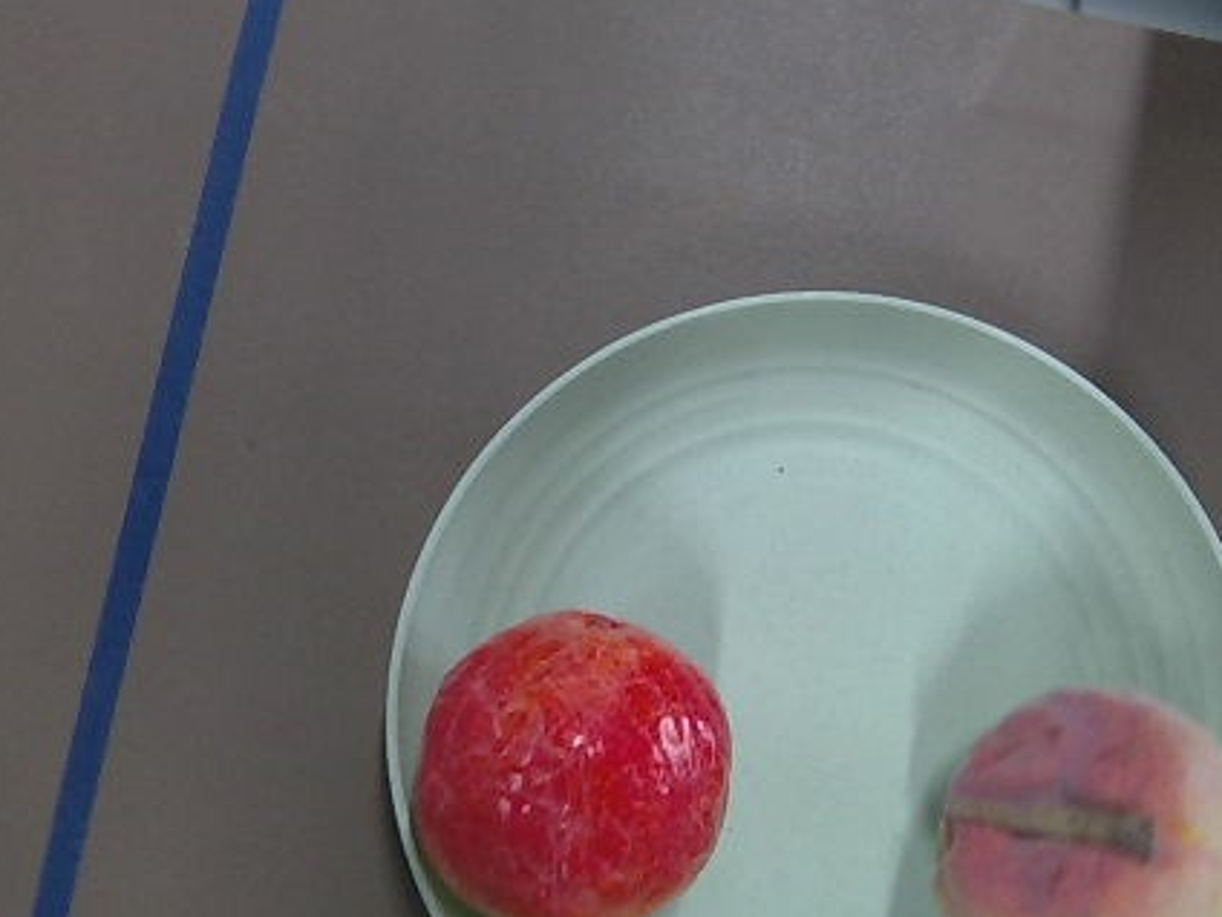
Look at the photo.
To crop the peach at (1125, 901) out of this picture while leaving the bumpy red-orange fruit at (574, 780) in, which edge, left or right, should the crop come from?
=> right
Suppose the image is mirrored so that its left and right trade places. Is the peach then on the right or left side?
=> left
